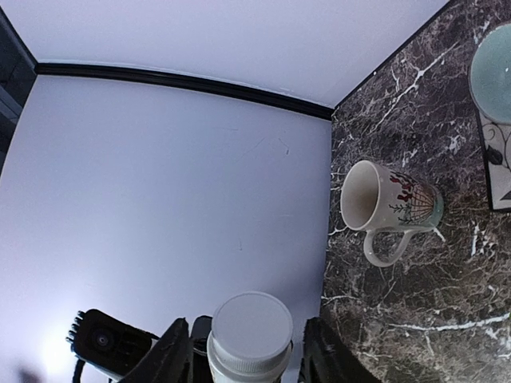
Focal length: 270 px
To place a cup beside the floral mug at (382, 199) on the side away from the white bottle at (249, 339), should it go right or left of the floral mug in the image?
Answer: right
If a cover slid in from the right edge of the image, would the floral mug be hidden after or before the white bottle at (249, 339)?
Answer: before
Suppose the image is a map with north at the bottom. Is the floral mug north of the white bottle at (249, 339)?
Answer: no
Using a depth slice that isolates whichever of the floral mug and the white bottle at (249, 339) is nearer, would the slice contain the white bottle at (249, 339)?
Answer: yes
